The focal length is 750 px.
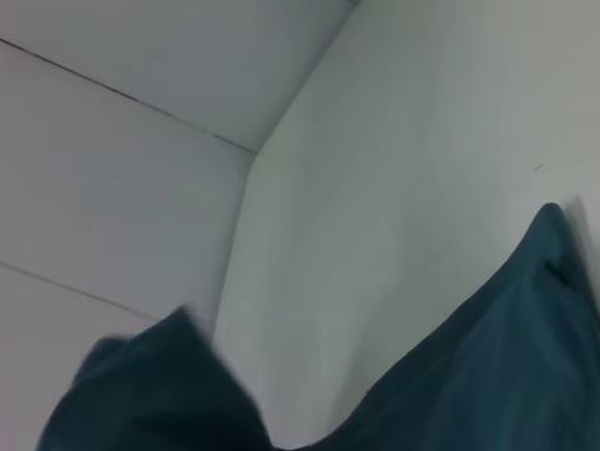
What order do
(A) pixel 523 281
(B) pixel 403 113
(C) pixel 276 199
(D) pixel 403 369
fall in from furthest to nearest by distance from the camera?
(C) pixel 276 199, (B) pixel 403 113, (D) pixel 403 369, (A) pixel 523 281

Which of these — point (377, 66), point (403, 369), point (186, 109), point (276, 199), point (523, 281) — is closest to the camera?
point (523, 281)

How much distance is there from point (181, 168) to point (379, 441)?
0.855 meters

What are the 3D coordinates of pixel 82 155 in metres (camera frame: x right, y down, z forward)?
(-0.349, -0.112, 1.215)

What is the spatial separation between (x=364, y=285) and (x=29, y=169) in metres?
0.690

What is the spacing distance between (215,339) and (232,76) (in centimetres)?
43.4

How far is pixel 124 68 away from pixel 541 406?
1.031 meters

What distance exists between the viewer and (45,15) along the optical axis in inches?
46.87

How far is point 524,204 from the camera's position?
1.596ft

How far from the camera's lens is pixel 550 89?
51.2 cm

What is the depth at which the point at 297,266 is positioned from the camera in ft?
2.929

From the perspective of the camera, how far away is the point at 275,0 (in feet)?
3.691

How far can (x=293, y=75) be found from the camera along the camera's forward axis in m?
1.236

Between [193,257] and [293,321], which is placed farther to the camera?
[193,257]

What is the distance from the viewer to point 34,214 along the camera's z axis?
112.7 cm

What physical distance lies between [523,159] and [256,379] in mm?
471

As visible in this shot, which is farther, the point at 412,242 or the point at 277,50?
the point at 277,50

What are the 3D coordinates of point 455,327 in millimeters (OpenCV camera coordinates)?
(102, 67, 495)

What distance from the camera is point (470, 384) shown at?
454 millimetres

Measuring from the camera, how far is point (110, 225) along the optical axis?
117.5 centimetres

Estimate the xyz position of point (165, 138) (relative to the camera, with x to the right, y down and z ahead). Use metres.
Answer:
(-0.234, -0.152, 1.311)

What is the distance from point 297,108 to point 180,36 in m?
0.217

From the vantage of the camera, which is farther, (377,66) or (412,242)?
(377,66)
